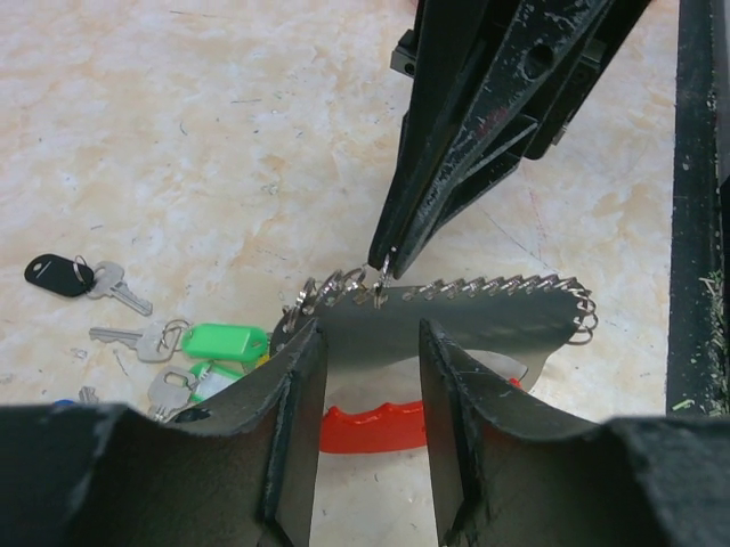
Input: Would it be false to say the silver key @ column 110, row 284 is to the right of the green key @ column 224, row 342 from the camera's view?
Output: yes
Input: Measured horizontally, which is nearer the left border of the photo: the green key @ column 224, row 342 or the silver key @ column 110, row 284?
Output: the silver key
